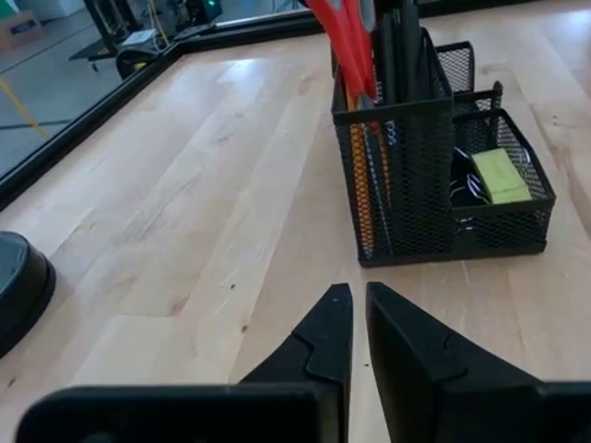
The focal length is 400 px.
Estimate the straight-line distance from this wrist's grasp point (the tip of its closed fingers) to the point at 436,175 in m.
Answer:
0.11

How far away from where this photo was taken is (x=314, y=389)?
0.116ft

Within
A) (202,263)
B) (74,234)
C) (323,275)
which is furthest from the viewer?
(74,234)

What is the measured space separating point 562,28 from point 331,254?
16.26 inches

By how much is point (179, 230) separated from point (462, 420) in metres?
0.28

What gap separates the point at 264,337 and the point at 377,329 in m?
0.14

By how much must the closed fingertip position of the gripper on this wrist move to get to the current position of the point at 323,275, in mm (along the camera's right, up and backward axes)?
(1, -12, -131)

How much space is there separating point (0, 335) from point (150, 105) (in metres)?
0.36

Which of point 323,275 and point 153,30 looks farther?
point 153,30

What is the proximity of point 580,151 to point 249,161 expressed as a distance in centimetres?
26.1

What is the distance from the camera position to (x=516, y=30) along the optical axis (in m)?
0.46

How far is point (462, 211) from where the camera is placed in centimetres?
20.4

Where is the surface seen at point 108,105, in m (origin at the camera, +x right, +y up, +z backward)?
(-0.248, 0.155, -0.546)

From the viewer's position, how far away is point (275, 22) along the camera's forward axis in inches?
25.74

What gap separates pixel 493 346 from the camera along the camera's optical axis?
0.592 feet

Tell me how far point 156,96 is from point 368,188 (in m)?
0.45

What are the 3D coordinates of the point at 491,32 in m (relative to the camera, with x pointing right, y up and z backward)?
(0.240, 0.231, -0.473)

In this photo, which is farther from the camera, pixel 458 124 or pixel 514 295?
pixel 458 124

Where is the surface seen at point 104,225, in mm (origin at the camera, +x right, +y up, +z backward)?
(-159, -4, -340)

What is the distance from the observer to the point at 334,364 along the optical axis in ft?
0.20

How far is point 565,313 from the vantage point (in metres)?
0.18

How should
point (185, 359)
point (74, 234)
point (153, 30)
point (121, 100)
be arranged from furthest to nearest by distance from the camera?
point (153, 30) > point (121, 100) > point (74, 234) > point (185, 359)

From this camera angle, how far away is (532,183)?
0.761 feet

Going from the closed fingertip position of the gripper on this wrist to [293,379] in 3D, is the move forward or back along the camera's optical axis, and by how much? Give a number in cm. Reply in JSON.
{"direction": "back", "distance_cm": 5.0}

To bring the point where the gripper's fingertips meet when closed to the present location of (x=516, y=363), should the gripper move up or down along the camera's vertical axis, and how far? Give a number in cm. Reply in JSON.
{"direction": "down", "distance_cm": 4.4}

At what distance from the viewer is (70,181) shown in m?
0.42

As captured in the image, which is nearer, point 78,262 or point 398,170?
point 398,170
